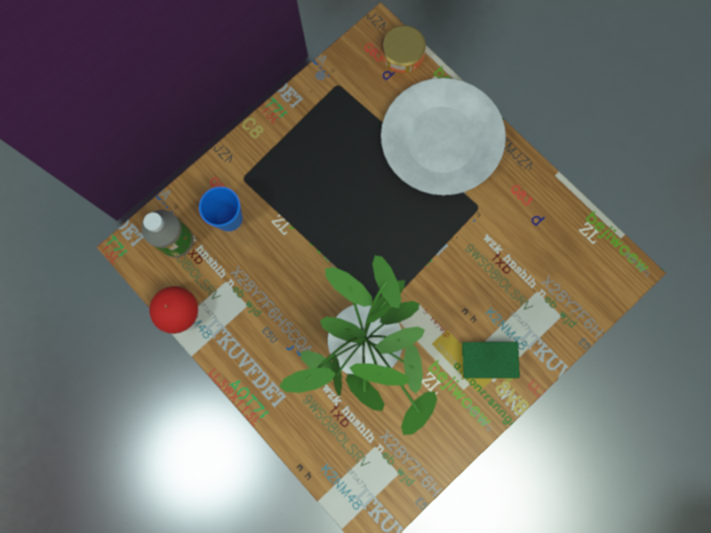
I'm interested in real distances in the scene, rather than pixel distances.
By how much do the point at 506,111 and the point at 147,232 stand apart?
1231 mm

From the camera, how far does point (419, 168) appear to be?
1294mm

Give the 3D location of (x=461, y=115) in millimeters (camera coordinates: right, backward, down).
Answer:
(201, -1314, -286)

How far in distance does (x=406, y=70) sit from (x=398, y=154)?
17.0cm

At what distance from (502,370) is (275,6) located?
1.10 metres

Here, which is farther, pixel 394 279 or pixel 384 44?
pixel 384 44

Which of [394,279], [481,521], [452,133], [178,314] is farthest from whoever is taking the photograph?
[481,521]

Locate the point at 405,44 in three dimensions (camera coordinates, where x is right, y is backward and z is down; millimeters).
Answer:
(95, -1314, -420)

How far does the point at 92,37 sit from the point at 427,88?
2.178 ft

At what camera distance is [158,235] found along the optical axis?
117.3 cm

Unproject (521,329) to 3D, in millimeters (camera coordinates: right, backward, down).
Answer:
(295, -1235, 112)

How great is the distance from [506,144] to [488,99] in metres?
0.09

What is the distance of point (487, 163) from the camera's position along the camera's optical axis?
128.2 centimetres

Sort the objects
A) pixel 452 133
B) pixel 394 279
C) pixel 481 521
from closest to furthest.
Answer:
1. pixel 394 279
2. pixel 452 133
3. pixel 481 521

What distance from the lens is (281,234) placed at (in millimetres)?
1285

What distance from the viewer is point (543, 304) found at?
1243 millimetres

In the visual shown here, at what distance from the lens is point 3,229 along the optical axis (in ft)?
6.60

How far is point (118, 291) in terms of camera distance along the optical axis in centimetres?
196.4

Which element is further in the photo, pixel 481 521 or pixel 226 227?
pixel 481 521

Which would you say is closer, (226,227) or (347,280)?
(347,280)

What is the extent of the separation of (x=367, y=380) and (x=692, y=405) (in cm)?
134.7

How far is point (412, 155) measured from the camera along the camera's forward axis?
1302mm

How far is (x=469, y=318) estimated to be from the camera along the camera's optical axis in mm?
1242
